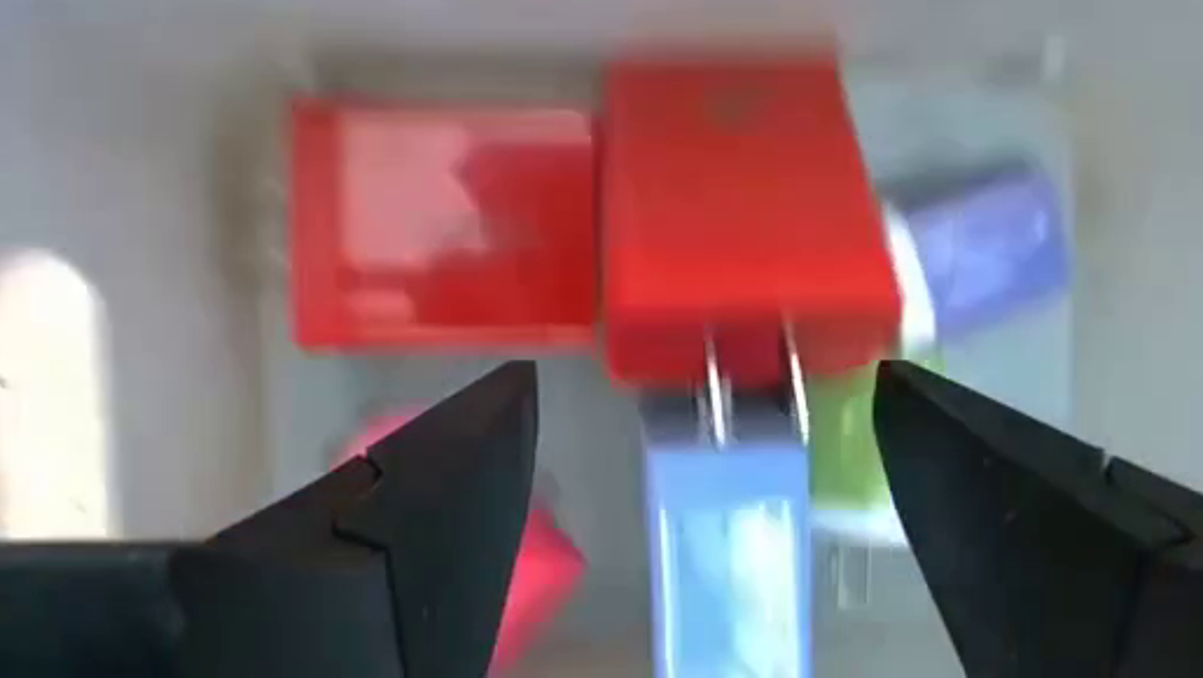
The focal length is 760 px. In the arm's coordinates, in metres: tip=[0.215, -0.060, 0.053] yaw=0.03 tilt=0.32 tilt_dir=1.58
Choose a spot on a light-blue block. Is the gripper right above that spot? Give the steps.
Light-blue block: pixel (722, 536)
Spot straight below the gripper: (698, 375)
Gap right in the image ≈ 0.004 m
Gap up in the image ≈ -0.026 m
Image right, in the arm's axes = (cos(yaw), sin(yaw)) = (cos(0.03), sin(0.03)) = (1.000, 0.030)
Image up, in the arm's axes = (-sin(yaw), cos(yaw)) = (-0.030, 1.000)
Move = gap right × image right + gap up × image up = 0.004 × (1.000, 0.030) + (-0.026) × (-0.030, 1.000) = (0.005, -0.026) m
Target = tip + move = (0.215, -0.060) + (0.005, -0.026) = (0.220, -0.086) m
Distance to move = √(0.005² + (-0.026)²) = 0.026 m
Lined up (within 0.02 m)? 0.026 ≥ 0.02, so no
